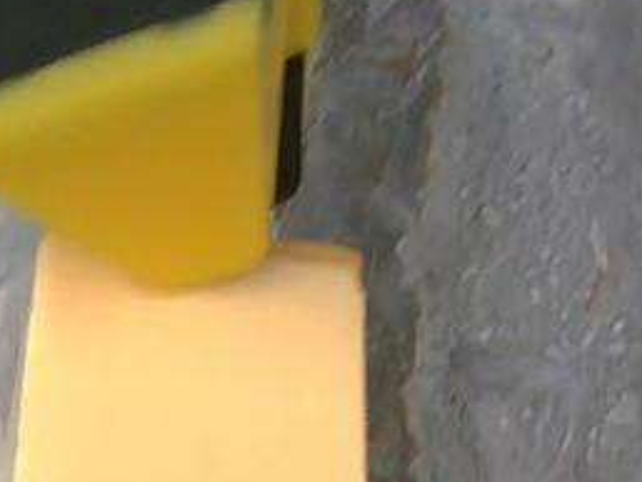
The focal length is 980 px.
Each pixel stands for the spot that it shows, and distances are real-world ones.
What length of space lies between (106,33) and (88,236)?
0.025 meters

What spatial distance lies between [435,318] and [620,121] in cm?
8.7

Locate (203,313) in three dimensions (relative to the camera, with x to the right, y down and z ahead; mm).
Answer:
(-14, 8, 114)

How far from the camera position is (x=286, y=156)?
0.151m

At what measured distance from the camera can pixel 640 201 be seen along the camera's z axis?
28.1 centimetres

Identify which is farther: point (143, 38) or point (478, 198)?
point (478, 198)

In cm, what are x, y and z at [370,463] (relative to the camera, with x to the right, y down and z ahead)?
(1.1, 5.1, 22.8)

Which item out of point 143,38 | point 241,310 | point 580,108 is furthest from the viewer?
point 580,108

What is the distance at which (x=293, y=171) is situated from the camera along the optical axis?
0.152 meters

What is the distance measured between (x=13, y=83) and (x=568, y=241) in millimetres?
205

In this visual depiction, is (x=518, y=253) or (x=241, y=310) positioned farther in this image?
(x=518, y=253)

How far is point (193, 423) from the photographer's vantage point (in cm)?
10.8

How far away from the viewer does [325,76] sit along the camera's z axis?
26.7cm

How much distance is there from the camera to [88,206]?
9.7 centimetres

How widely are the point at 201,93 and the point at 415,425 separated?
6.27 inches

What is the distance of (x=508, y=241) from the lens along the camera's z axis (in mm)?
262

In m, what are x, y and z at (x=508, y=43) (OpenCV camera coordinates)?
(0.050, -0.054, 0.291)

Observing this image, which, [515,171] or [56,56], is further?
[515,171]

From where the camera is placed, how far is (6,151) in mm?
88

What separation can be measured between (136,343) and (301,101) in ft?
0.175

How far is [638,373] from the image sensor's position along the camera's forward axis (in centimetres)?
25.8

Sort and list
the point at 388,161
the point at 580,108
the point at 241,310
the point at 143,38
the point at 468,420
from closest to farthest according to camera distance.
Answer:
the point at 143,38 < the point at 241,310 < the point at 468,420 < the point at 388,161 < the point at 580,108

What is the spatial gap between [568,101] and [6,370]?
171 mm
